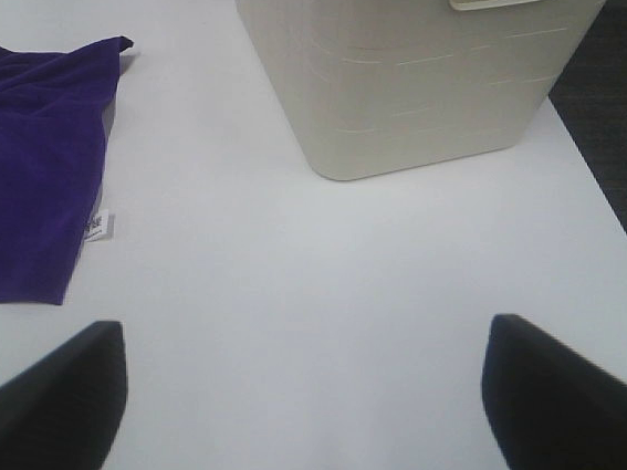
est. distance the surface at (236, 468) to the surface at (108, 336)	0.256 meters.
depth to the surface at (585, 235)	0.466 meters.
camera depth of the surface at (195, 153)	0.485 meters.
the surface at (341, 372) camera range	0.376 meters.
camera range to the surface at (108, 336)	0.109 meters.
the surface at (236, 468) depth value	0.336 meters.
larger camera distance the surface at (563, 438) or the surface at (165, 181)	The surface at (165, 181).
